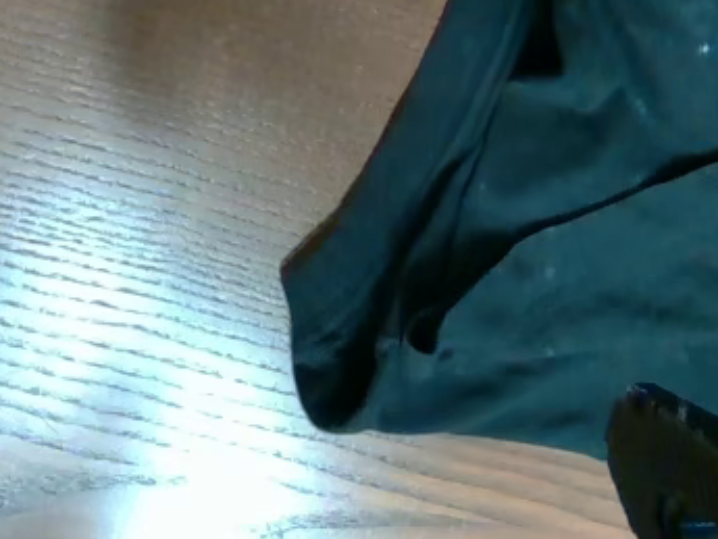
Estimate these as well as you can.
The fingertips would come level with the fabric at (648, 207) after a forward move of 12.9 cm.
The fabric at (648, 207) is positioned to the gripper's right.
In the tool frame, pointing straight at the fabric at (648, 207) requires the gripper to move down.
